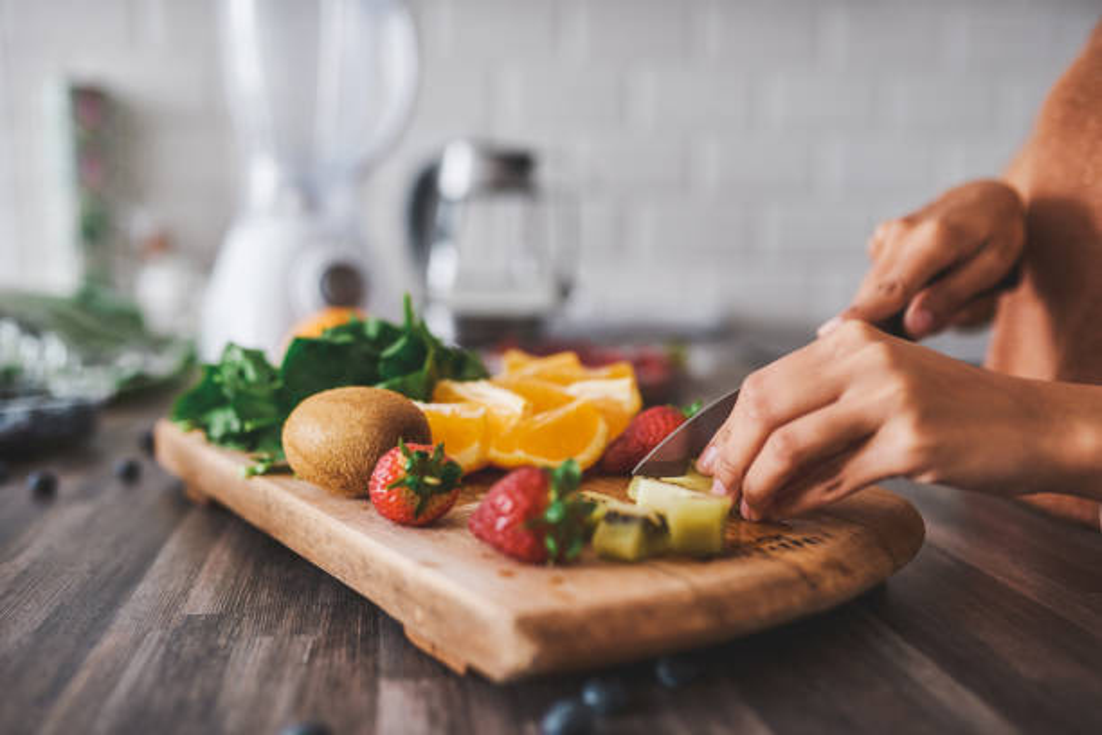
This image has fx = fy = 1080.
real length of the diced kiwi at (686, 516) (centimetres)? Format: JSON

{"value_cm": 4.2}

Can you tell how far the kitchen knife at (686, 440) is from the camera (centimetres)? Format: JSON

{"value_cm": 51.0}

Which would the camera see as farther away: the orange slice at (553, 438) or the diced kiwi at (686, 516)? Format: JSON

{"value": "orange slice"}

